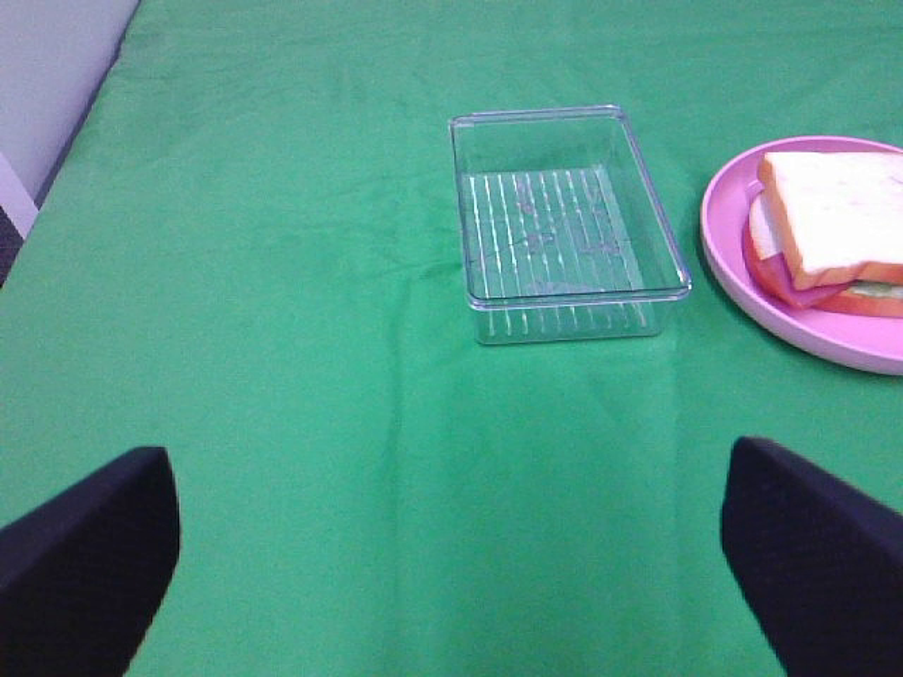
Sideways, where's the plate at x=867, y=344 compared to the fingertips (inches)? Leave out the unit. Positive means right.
+10.4
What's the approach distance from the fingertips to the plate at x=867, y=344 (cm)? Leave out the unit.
29.5
